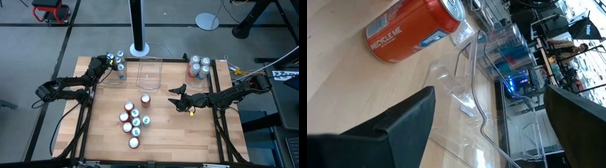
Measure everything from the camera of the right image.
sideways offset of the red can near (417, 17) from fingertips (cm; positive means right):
-6.7
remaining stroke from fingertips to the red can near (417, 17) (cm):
11.2
